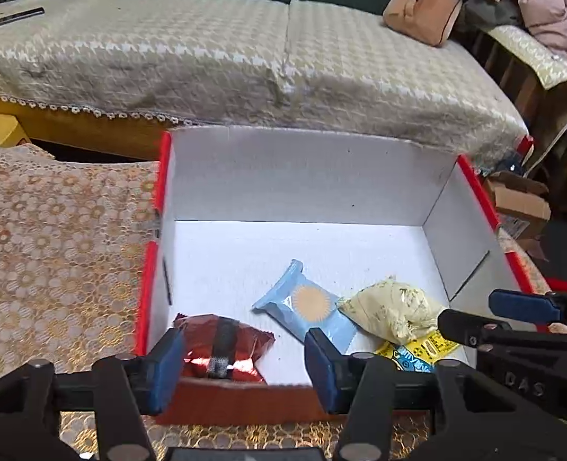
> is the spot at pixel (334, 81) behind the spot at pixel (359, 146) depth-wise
Yes.
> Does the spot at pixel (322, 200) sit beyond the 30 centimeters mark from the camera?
Yes.
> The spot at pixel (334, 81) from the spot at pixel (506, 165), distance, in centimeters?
51.7
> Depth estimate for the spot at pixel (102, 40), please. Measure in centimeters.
79.9
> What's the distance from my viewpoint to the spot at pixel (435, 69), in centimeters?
93.6
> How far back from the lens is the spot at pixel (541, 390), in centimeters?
12.5
